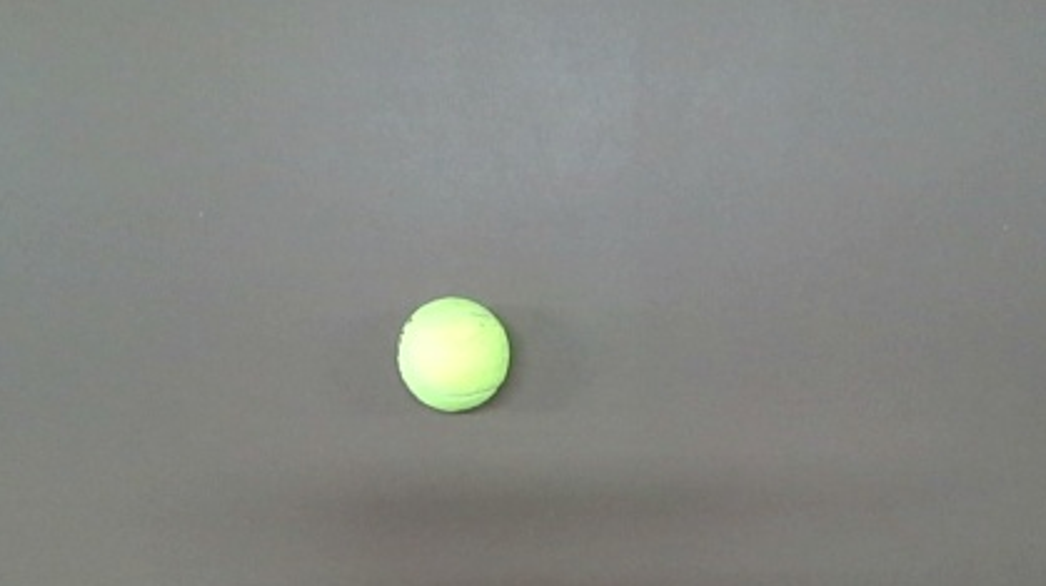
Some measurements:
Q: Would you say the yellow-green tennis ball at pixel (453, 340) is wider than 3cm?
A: yes
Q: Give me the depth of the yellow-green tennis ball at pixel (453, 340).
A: That's 55.6cm.
